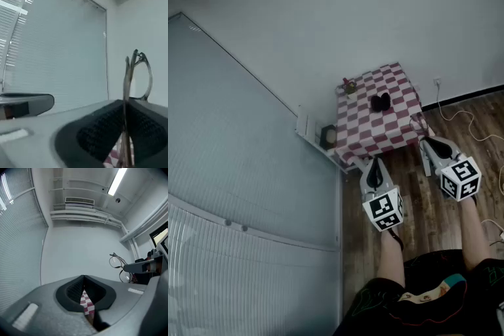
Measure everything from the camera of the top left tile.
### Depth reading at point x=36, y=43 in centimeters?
approximately 95.5 centimetres

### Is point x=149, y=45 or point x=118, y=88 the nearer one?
point x=149, y=45

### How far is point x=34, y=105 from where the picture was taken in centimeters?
approximately 20.8 centimetres

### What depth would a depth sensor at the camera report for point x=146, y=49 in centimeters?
approximately 117.2 centimetres

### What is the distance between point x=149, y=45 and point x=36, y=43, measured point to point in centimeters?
approximately 126.5 centimetres

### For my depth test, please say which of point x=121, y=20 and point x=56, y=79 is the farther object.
point x=121, y=20

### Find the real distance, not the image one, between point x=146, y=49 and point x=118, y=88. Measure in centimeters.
approximately 68.2 centimetres

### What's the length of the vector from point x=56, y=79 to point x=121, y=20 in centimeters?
approximately 136.8 centimetres

